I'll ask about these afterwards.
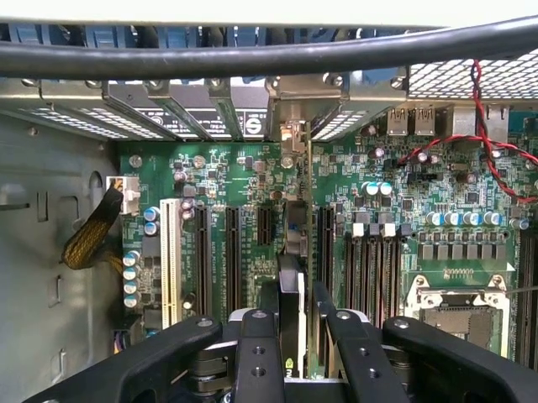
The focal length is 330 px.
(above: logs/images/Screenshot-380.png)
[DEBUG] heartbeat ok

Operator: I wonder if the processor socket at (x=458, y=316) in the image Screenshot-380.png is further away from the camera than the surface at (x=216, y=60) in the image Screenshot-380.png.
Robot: yep
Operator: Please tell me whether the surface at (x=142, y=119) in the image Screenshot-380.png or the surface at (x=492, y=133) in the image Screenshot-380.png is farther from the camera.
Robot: the surface at (x=492, y=133) in the image Screenshot-380.png
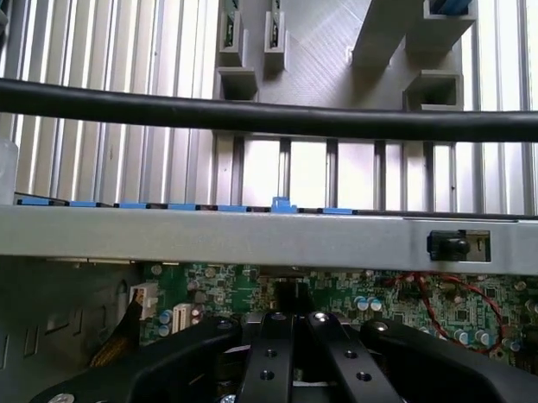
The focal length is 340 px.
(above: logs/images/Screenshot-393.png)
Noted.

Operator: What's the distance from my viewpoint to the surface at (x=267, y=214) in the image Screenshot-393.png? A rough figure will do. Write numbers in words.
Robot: one hundred nine millimetres
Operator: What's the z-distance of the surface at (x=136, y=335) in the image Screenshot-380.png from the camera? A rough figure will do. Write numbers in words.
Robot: two hundred twelve millimetres
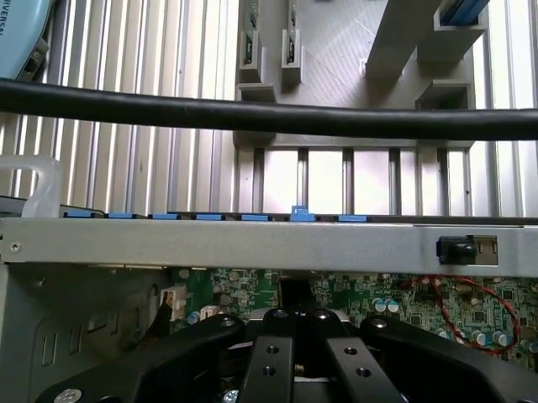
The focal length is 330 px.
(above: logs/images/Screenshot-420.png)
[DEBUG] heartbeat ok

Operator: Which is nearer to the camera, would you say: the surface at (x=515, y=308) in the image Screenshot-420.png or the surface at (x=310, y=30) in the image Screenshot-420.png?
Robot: the surface at (x=515, y=308) in the image Screenshot-420.png
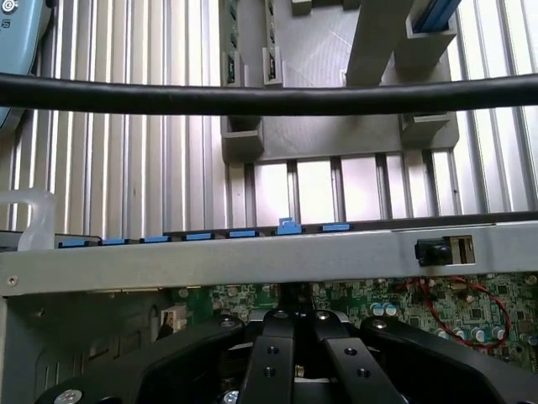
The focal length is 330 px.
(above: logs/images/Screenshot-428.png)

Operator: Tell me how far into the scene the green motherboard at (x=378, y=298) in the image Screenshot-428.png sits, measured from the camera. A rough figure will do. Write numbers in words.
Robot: two hundred fifty-eight millimetres
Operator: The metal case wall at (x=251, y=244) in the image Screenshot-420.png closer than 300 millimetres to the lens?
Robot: yep
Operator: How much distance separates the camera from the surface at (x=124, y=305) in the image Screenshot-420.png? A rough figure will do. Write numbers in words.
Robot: two hundred eighteen millimetres
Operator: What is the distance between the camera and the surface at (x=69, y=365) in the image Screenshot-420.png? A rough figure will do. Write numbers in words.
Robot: one hundred sixty-seven millimetres
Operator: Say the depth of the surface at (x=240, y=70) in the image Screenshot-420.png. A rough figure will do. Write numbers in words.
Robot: two hundred eighty-one millimetres
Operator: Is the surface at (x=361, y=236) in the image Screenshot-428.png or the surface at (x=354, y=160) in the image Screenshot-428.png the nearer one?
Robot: the surface at (x=361, y=236) in the image Screenshot-428.png
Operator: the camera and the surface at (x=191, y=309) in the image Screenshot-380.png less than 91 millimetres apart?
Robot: nope
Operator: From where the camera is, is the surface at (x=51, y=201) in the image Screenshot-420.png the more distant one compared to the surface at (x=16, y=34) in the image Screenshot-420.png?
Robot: nope
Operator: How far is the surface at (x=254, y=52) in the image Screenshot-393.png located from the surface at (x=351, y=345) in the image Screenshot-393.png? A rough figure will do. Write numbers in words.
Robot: two hundred sixty millimetres
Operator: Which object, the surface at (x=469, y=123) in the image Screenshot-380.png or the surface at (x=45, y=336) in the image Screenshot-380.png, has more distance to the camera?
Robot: the surface at (x=469, y=123) in the image Screenshot-380.png
